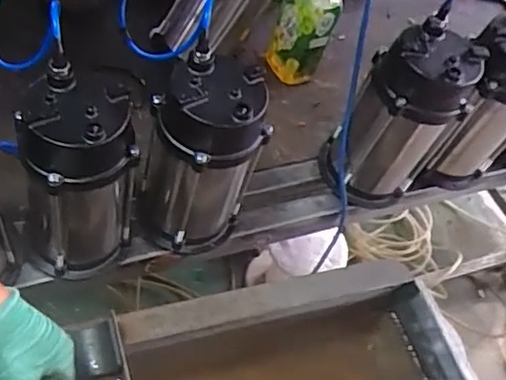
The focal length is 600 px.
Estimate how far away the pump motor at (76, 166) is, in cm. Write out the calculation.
Opposite edges: (67, 59), (63, 276)
Real span ≈ 25.7 cm
Apparent span = √((67 - 63)² + (276 - 59)²) = 217 px
Distance = focal length × real span / apparent span = 600 × 25.7 / 217 = 71.1 cm
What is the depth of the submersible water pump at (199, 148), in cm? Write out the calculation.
Opposite edges: (234, 58), (157, 246)
Real span ≈ 25.3 cm
Apparent span = √((234 - 157)² + (246 - 58)²) = 203 px
Distance = focal length × real span / apparent span = 600 × 25.3 / 203 = 74.8 cm
